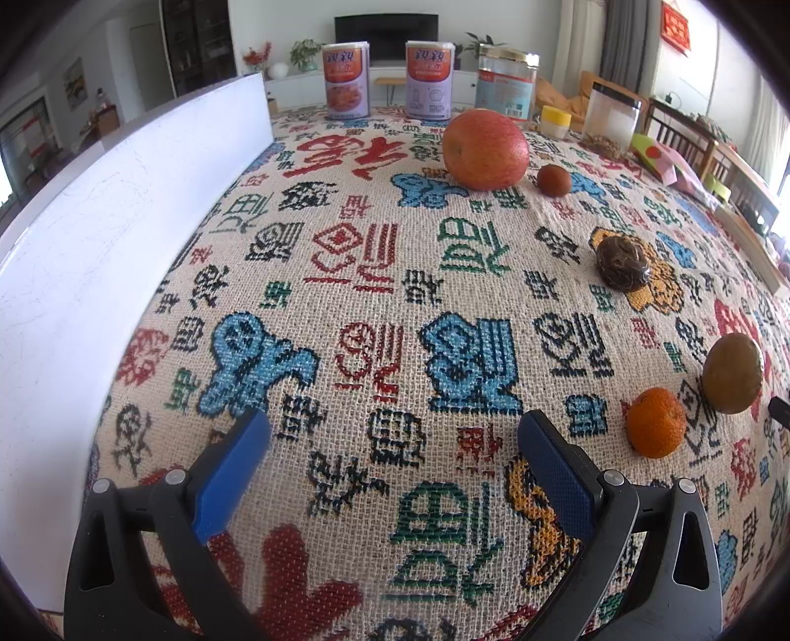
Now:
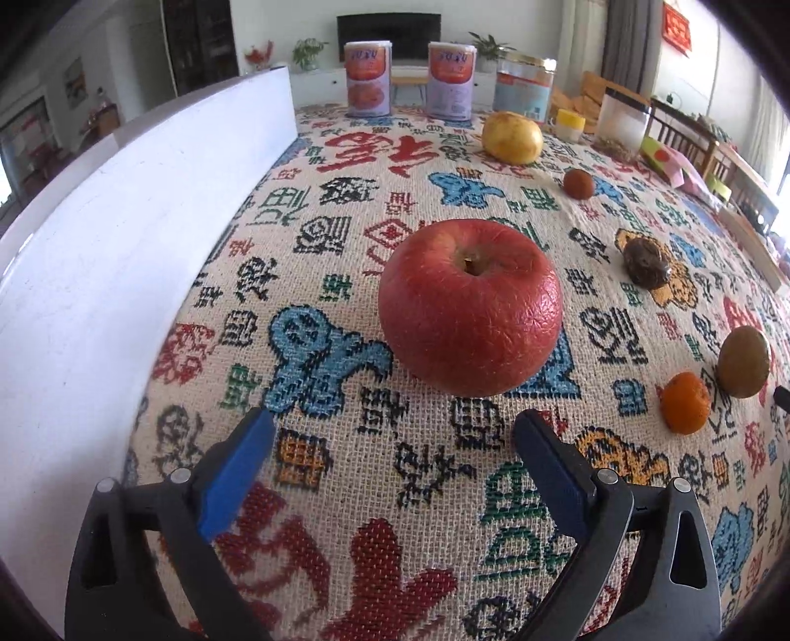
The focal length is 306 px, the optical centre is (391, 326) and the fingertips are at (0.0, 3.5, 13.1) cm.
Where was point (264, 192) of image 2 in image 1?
[231, 199]
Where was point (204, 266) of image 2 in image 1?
[168, 274]
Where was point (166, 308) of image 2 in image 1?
[130, 315]
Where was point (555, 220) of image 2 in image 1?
[522, 219]
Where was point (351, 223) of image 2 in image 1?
[303, 229]
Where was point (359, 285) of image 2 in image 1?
[297, 292]
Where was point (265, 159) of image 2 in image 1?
[237, 165]
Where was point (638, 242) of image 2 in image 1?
[613, 241]
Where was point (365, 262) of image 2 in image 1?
[307, 268]
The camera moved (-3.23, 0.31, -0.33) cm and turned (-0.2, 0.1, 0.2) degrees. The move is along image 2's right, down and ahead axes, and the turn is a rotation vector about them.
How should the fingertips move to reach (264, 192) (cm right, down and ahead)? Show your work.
In image 1: (231, 199)
Lens distortion: too large to triangulate
Estimated depth ≈ 22.6 cm
Right of the camera ≈ -10.7 cm
Down from the camera ≈ -11.5 cm
Offset = (right, down, depth) - fingertips = (-10.7, -11.5, 22.6) - (0.0, 3.5, 13.1) = (-10.7, -15.0, 9.5) cm
Between the fingers? no
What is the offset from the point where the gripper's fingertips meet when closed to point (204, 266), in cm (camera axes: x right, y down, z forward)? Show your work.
In image 1: (168, 274)
Lens distortion: too large to triangulate
Estimated depth ≈ 17.1 cm
Right of the camera ≈ -12.2 cm
Down from the camera ≈ -4.0 cm
Offset = (right, down, depth) - fingertips = (-12.2, -4.0, 17.1) - (0.0, 3.5, 13.1) = (-12.2, -7.5, 4.0) cm
Between the fingers? no
